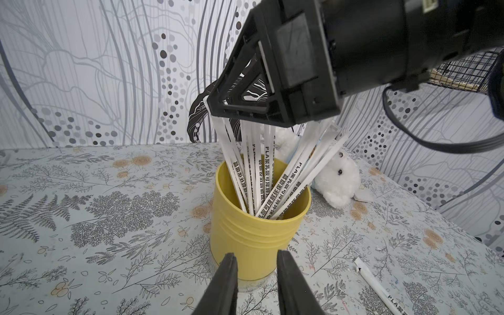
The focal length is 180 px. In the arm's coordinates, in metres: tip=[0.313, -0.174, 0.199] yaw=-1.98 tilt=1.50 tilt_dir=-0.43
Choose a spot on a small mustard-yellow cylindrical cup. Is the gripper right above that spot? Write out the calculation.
Small mustard-yellow cylindrical cup: at (258, 226)
Going straight down, the gripper lands: below the picture
Offset right in the picture ≈ 0.014 m
Offset up in the picture ≈ 0.057 m
Picture right, in the arm's axes = (cos(yaw), sin(yaw)) = (cos(-1.98), sin(-1.98)) = (-0.398, -0.917)
Picture up, in the arm's axes = (-sin(yaw), cos(yaw)) = (0.917, -0.398)
Move = offset right × picture right + offset up × picture up = 0.014 × (-0.398, -0.917) + 0.057 × (0.917, -0.398) = (0.047, -0.036) m
Target = tip + move = (0.313, -0.174) + (0.047, -0.036) = (0.360, -0.210) m
Distance to move = √(0.047² + (-0.036)²) = 0.059 m
Lined up (within 0.02 m)? 0.059 ≥ 0.02, so no
